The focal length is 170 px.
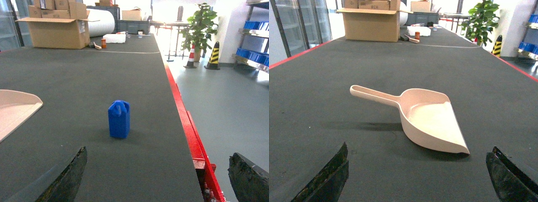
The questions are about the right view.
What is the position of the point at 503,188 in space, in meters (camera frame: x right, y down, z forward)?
(0.049, 0.043, 0.086)

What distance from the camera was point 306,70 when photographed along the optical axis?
0.773 m

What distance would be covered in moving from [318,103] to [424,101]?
32.9 centimetres

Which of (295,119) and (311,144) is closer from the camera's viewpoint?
(311,144)

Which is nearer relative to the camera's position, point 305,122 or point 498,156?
point 498,156

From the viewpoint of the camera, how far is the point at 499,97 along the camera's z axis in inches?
24.25

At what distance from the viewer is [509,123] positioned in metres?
0.471

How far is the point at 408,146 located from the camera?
1.228 feet

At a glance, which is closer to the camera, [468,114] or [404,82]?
[468,114]

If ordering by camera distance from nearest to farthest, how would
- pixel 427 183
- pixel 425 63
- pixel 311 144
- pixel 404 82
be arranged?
pixel 427 183, pixel 311 144, pixel 404 82, pixel 425 63

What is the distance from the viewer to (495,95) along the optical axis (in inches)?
24.81

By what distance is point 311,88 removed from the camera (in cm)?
61.4

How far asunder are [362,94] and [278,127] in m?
0.224

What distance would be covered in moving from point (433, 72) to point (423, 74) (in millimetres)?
64

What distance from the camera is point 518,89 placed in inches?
27.18

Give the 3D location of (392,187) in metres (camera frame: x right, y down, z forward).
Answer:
(-0.025, 0.143, 0.292)

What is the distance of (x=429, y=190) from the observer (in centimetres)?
28.9

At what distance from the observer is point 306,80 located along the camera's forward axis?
26.43 inches

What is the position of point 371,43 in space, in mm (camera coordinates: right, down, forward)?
(-290, -491, 1358)

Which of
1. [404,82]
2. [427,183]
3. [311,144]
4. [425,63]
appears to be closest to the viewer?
[427,183]

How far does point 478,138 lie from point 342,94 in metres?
0.448

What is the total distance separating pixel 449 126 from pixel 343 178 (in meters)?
0.374

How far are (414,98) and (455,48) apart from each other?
0.973 meters
